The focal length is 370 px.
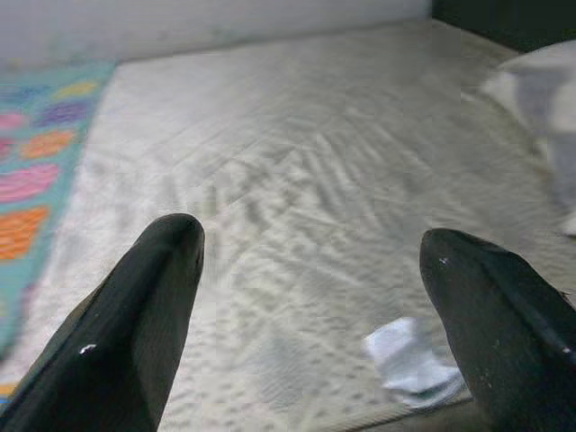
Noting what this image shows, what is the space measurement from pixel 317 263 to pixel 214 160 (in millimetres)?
347

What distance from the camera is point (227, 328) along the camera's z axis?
447mm

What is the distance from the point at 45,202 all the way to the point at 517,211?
0.822 meters

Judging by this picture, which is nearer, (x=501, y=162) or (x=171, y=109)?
(x=501, y=162)

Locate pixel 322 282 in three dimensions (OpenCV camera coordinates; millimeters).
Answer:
(42, 86, 488)

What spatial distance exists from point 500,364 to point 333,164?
64.6 cm

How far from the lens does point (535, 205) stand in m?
0.577

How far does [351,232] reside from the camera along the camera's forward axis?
0.556 m

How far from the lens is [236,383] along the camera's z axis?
0.395 m

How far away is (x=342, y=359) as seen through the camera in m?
0.406

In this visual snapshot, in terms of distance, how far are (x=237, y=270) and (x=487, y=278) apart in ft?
1.514

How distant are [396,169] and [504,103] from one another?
1.154 feet

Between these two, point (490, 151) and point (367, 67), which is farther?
point (367, 67)

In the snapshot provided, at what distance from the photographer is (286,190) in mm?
647

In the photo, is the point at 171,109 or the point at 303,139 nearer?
the point at 303,139

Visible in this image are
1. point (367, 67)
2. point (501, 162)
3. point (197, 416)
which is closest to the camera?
point (197, 416)

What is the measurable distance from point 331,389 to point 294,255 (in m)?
0.197

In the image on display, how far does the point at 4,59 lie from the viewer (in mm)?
1193

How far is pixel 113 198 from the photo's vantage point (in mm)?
671

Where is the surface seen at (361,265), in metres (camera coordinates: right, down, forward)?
(0.097, 0.065, 0.506)

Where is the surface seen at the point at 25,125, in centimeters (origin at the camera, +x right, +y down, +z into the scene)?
(-67.4, -23.6, 91.7)

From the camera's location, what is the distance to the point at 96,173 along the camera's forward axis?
0.741 meters

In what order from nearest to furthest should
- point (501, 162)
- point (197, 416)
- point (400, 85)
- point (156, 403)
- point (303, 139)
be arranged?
point (156, 403)
point (197, 416)
point (501, 162)
point (303, 139)
point (400, 85)
